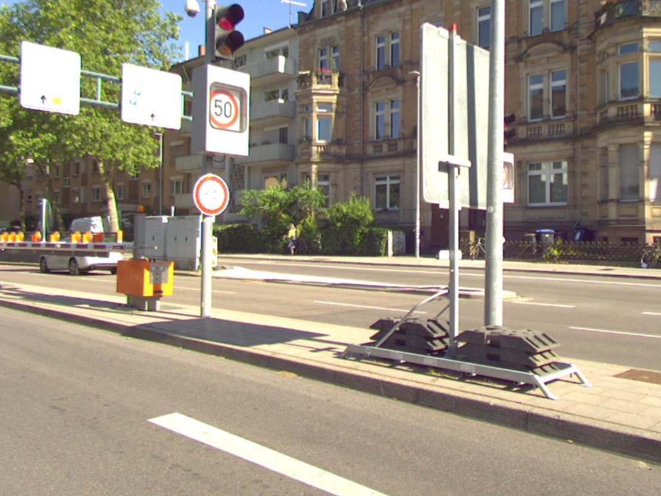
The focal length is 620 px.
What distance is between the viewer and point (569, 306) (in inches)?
527

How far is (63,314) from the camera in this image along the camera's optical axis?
410 inches

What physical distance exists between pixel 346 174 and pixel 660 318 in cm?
2674

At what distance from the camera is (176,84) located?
23.2 metres

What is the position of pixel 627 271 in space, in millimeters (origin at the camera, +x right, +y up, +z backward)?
(10357, -821, -20823)

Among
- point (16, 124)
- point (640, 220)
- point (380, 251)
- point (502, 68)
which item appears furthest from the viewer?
point (16, 124)

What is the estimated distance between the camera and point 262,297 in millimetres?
15568

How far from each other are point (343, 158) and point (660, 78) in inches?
714

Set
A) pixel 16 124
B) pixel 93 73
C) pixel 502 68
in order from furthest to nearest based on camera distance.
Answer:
pixel 16 124 → pixel 93 73 → pixel 502 68

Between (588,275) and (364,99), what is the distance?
19.2 m

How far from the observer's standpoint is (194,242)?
25.2 m

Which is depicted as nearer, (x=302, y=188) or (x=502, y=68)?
(x=502, y=68)

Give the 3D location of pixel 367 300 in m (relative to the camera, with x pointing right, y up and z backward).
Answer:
(0.91, -1.22, -15.07)

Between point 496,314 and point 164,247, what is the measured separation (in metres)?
18.4

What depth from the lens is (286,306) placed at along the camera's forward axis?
43.4 ft

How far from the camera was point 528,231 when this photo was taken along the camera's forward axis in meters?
28.4

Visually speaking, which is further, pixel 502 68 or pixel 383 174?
pixel 383 174

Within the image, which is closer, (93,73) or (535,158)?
(535,158)

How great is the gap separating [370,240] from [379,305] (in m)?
18.0

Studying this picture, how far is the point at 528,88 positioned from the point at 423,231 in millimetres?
9064

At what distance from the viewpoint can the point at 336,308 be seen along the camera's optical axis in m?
12.9

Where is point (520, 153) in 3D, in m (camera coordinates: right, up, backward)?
(9.08, 4.40, -28.66)

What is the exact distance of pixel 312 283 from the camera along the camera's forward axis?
19.8 m
